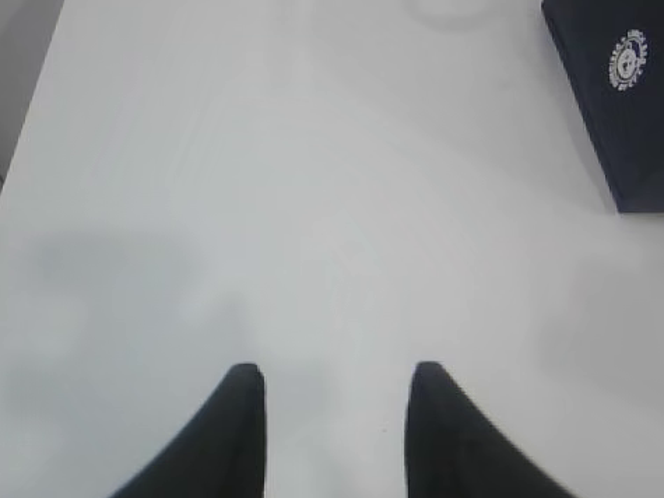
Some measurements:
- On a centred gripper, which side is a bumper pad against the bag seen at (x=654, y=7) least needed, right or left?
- Left.
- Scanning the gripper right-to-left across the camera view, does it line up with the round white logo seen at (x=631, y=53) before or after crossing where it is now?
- Before.
